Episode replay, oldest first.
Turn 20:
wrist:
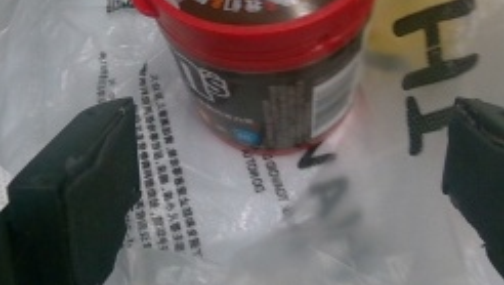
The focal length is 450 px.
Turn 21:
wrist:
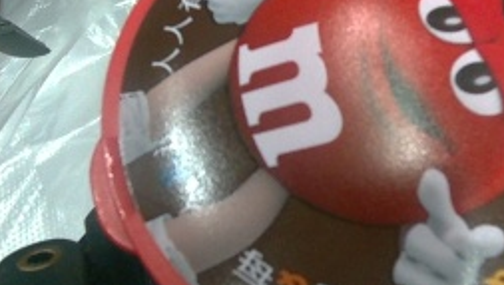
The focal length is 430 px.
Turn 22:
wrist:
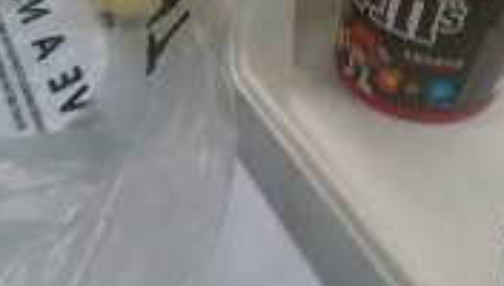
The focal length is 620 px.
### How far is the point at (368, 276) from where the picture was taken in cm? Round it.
about 17 centimeters

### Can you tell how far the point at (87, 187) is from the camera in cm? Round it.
about 17 centimeters

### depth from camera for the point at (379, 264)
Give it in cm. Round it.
about 17 centimeters

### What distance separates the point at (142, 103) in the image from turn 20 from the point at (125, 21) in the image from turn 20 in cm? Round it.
about 4 centimeters

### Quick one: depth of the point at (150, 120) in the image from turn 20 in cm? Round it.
about 17 centimeters

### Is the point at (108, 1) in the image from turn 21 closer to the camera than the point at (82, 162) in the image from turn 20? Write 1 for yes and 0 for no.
0

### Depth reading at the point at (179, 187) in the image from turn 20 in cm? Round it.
about 16 centimeters

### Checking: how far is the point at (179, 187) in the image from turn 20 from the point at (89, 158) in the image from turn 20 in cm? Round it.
about 9 centimeters

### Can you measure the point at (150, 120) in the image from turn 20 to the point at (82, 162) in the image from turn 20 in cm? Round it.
about 10 centimeters

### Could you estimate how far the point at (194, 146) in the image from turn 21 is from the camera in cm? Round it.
about 7 centimeters

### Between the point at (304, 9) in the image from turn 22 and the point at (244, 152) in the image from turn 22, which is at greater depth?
the point at (304, 9) in the image from turn 22

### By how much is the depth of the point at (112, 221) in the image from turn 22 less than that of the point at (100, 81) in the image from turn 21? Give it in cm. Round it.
3 centimeters

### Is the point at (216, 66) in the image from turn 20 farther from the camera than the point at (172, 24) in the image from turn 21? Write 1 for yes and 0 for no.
1

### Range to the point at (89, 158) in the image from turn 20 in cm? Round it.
about 7 centimeters

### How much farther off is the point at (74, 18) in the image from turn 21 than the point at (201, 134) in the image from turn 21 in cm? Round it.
about 10 centimeters

